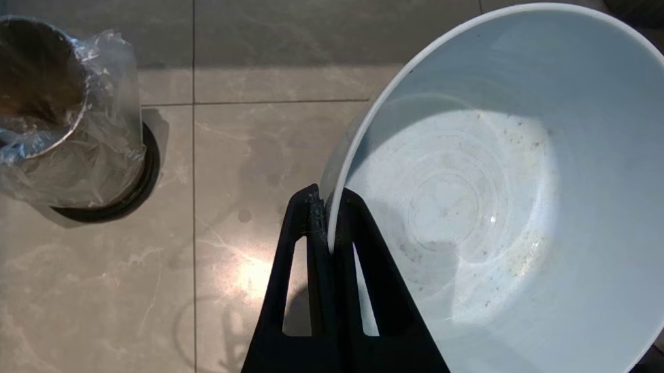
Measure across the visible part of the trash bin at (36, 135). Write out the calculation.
True size ~ 22.5 cm
Endpoints: (26, 201), (54, 27)
Size in pixels = sqrt((54 - 26)**2 + (201 - 27)**2) = 176 px
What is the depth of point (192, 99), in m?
0.840
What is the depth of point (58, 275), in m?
0.771
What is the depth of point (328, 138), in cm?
84.5
